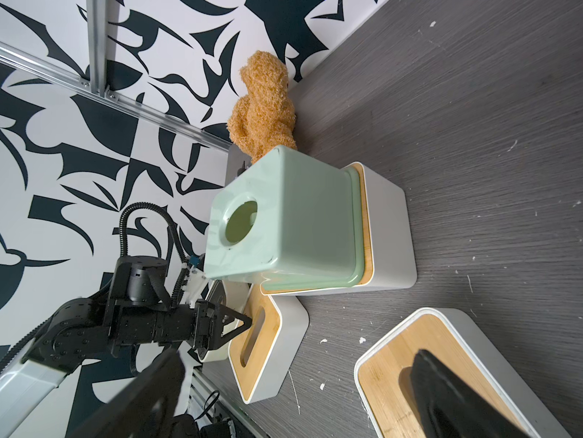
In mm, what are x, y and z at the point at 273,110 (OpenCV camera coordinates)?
(-36, -209, 510)

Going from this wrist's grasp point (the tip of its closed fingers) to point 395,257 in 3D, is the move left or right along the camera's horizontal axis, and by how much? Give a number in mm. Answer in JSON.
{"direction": "right", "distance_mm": 112}

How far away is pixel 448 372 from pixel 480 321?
219 millimetres

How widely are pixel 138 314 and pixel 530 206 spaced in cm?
48.8

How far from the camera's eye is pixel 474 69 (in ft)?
0.941

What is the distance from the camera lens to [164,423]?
83mm

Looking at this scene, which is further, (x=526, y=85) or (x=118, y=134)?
(x=118, y=134)

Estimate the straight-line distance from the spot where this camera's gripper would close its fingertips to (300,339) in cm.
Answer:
37.2

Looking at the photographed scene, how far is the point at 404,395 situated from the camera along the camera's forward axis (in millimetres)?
228

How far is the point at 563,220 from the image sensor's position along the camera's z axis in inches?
8.01

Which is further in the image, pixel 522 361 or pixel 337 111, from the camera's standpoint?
pixel 337 111

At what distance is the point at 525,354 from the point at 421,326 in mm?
87

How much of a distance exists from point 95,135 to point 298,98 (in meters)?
0.607

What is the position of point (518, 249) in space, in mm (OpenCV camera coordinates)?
(215, 26, 223)

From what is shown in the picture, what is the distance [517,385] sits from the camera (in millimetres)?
193

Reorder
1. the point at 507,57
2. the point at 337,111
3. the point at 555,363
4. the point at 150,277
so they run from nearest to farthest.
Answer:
the point at 555,363 < the point at 507,57 < the point at 150,277 < the point at 337,111

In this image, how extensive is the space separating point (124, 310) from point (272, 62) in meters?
0.432

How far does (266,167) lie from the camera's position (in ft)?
0.786

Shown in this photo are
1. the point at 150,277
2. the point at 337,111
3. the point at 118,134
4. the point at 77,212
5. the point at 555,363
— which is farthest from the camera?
the point at 118,134

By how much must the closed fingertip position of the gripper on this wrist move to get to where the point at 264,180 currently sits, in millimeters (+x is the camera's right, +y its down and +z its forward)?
(-30, -86, 143)

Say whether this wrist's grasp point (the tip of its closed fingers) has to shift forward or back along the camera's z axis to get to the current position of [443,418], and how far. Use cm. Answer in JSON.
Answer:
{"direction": "back", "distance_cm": 1.7}

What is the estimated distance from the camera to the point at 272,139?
1.570 feet

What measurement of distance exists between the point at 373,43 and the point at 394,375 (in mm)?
480

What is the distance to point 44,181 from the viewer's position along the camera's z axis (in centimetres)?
65.8

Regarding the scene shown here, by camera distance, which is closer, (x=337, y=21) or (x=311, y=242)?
(x=311, y=242)

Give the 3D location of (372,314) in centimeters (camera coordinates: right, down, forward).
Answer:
(11.3, 12.4, 33.6)

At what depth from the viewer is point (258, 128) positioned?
0.560m
